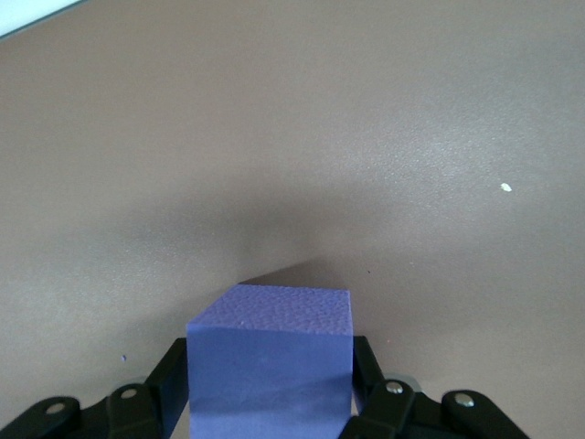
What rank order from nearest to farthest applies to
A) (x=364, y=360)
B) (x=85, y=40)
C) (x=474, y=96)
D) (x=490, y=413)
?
(x=490, y=413)
(x=364, y=360)
(x=474, y=96)
(x=85, y=40)

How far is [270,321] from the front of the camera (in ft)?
0.442

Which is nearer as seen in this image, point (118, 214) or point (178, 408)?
point (178, 408)

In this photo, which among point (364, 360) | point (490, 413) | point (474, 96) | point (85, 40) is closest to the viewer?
point (490, 413)

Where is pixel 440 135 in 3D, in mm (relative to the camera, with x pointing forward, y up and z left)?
(170, 41, -70)

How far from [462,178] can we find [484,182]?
0.034 ft

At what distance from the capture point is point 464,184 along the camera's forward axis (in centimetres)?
17.0

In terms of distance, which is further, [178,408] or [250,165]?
[250,165]

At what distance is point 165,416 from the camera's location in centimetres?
12.0

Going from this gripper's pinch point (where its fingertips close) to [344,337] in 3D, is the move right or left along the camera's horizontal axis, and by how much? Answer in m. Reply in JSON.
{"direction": "right", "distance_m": 0.028}

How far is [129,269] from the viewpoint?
19.6 centimetres

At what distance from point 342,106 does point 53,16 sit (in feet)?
0.547

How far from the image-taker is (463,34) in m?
0.166

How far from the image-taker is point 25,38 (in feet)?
0.642

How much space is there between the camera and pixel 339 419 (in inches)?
4.90

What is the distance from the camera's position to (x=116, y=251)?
0.197 m

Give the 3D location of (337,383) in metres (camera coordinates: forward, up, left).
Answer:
(0.124, -0.057, -0.015)

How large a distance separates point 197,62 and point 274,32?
1.68 inches

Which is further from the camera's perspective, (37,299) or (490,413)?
(37,299)

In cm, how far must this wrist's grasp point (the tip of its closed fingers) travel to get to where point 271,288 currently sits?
3.0

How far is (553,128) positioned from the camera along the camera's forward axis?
0.536 feet

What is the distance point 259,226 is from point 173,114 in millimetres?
75

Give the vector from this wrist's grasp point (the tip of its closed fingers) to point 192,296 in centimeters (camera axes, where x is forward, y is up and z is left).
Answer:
(2.9, 1.8, 4.5)

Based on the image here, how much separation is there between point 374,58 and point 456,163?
0.212ft

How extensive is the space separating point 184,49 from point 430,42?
0.124m

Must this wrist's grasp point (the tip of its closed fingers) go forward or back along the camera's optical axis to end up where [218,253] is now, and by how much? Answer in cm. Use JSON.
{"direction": "forward", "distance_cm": 2.5}

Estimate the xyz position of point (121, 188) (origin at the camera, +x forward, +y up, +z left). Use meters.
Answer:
(0.194, 0.018, 0.096)
